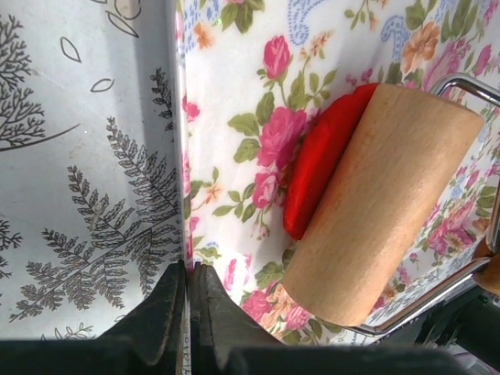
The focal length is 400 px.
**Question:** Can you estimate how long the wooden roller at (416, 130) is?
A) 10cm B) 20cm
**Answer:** A)

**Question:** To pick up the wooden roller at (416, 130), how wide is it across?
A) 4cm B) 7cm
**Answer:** A)

